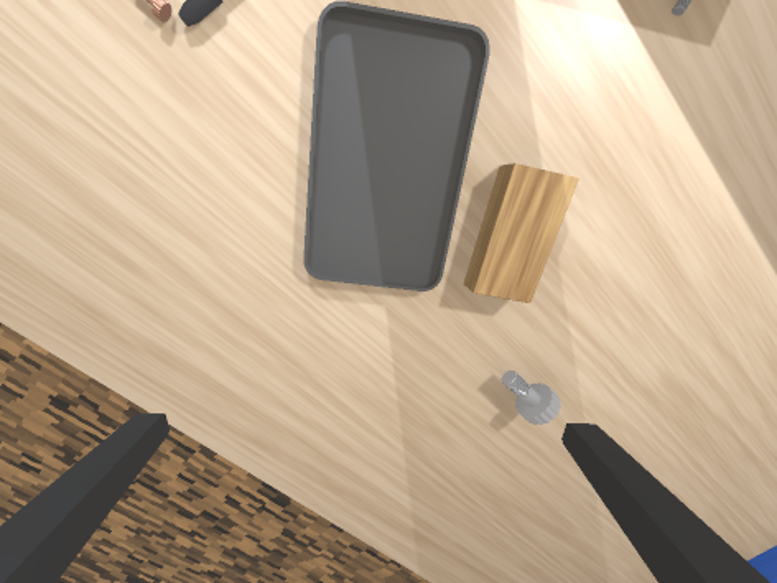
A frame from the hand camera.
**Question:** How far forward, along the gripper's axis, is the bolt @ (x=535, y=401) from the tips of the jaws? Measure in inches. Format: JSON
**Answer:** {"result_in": 7.7}

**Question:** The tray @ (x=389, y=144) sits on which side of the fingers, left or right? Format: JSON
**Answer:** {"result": "right"}

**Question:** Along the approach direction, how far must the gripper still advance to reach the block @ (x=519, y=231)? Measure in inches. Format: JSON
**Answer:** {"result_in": 7.7}

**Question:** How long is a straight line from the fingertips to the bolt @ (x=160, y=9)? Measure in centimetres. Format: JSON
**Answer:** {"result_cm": 28.6}

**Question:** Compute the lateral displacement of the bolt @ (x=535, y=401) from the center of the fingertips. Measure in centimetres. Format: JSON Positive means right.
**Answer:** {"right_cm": 15.6}

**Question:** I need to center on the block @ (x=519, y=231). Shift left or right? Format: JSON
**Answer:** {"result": "right"}

